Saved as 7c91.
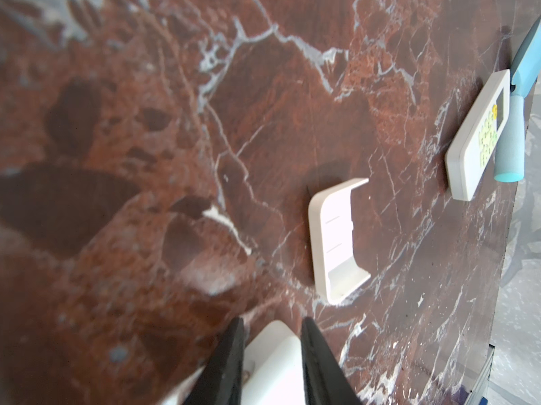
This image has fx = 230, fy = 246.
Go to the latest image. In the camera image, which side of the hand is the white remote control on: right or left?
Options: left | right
right
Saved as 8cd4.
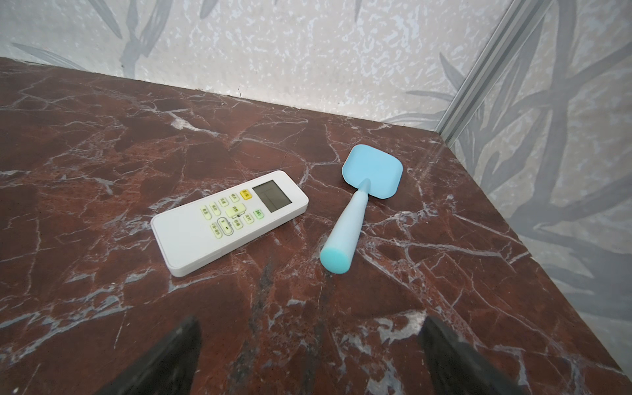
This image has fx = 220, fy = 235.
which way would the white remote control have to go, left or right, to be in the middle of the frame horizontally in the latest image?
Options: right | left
right
